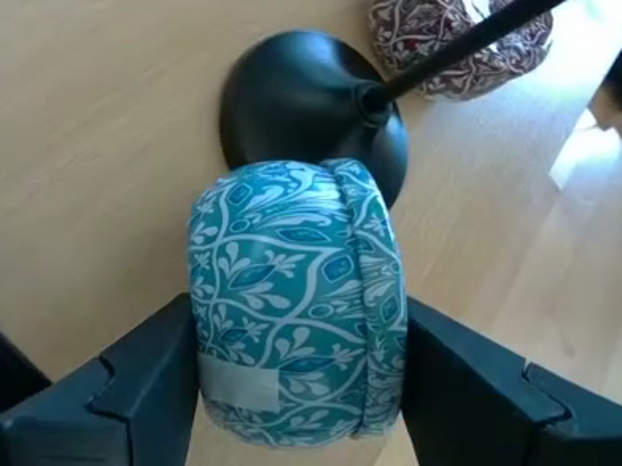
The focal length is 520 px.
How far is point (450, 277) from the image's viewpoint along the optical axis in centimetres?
19.5

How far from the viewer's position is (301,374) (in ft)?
0.290

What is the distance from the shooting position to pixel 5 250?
0.111 meters

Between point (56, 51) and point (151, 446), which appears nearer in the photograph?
point (151, 446)

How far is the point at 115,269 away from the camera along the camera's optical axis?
125mm

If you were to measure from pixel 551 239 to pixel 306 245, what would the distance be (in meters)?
0.457

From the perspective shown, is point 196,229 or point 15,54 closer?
point 196,229

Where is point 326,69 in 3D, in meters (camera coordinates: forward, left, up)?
(0.150, -0.004, 0.048)

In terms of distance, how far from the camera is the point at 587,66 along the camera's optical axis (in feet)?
0.910

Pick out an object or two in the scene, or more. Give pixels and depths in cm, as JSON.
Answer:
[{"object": "teal patterned cup", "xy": [293, 301], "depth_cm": 8.8}]

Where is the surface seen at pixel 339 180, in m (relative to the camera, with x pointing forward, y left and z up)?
(0.101, -0.005, 0.010)

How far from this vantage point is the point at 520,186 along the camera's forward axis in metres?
0.229

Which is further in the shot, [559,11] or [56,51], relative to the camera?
[559,11]

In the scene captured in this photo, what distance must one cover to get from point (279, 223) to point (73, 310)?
0.061 meters

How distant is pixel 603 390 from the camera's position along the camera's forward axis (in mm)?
501

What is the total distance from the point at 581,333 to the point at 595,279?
6.1cm

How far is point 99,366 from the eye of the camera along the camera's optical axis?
2.67 inches

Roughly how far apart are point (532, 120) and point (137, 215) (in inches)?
7.33
